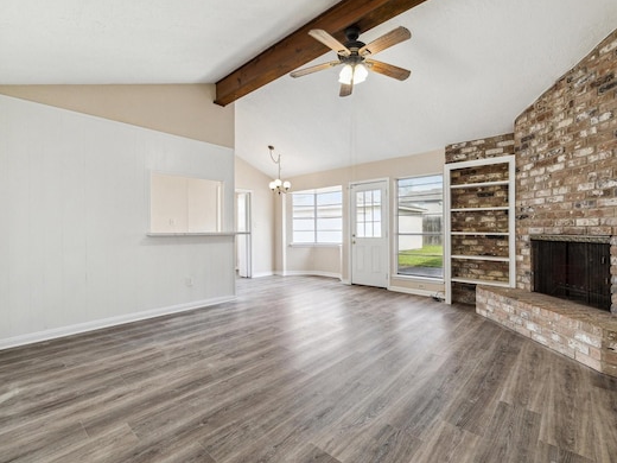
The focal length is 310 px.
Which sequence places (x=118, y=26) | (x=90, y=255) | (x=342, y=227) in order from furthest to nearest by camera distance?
(x=342, y=227) → (x=90, y=255) → (x=118, y=26)

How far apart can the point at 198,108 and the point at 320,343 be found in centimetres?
367

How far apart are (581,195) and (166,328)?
4721 mm

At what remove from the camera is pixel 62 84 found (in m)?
3.37

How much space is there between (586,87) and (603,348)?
2.49 meters

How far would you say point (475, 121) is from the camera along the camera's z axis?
4.29m

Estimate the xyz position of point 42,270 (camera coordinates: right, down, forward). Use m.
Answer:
(-2.74, 0.39, 3.27)

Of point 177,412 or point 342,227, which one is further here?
point 342,227

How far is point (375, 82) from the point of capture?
161 inches

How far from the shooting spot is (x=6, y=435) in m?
1.83

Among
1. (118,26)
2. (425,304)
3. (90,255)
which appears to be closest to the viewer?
(118,26)

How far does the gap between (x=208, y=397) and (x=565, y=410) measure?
2358 mm

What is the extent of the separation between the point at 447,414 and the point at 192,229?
17.4 ft

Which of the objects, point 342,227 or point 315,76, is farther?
point 342,227

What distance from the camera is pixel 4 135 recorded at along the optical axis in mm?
3041

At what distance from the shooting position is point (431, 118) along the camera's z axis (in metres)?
4.43

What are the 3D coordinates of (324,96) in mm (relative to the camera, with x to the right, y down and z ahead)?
(243, -2004, 4567)

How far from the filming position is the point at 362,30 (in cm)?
286

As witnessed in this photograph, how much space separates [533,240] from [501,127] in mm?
1635

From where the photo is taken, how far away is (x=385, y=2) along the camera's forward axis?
2.52m

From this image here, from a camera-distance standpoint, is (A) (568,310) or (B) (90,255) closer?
(A) (568,310)

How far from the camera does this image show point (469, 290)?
4.85 m

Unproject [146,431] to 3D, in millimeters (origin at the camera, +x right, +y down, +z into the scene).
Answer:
(-933, 1152, 1844)
